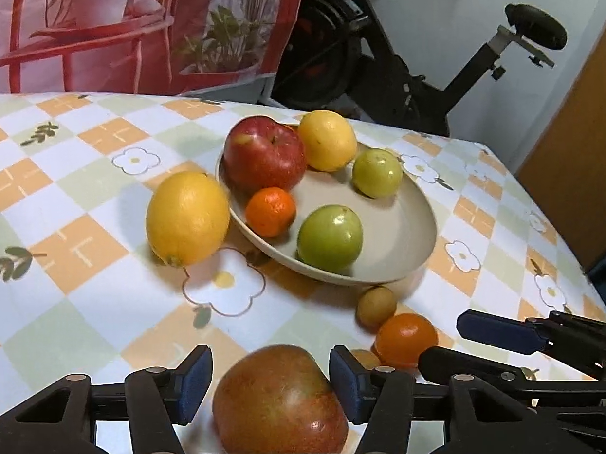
A card covers exactly one half of the image, left or right. Which half must it be if the part of the beige plate at (x=399, y=226) is hidden?
Right
Trimming one side off the image so that the beige plate at (x=399, y=226) stays in, which side goes, the right or left?
Left
